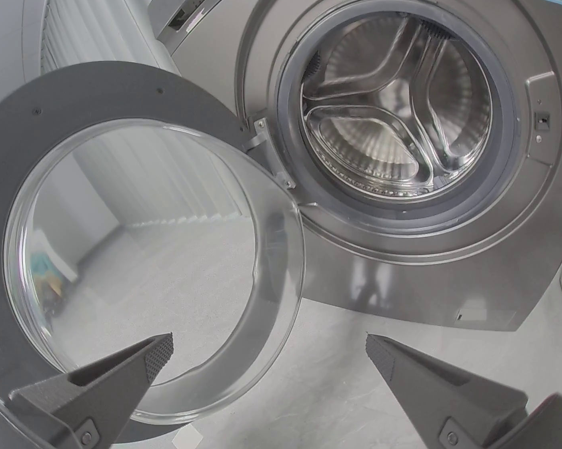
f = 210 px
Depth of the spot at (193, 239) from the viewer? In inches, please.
Its depth is about 54.1 in.
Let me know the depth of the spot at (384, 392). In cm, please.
Approximately 35.0 cm.
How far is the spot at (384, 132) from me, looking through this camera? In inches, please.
19.0 in.
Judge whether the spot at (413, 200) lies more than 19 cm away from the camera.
yes
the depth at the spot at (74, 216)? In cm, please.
About 216.5 cm.
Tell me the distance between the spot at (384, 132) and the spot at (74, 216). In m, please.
Around 3.645 m.
